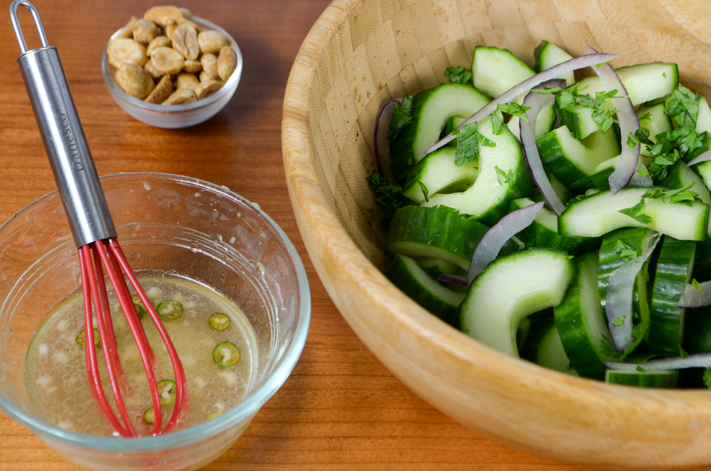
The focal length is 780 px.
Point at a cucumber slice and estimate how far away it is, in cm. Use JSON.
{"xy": [585, 323], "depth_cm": 27.7}
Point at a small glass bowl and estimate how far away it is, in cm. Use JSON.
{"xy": [173, 110], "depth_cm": 37.2}
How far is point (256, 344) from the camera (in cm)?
30.9
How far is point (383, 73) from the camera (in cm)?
34.5
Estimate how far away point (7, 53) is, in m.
0.410
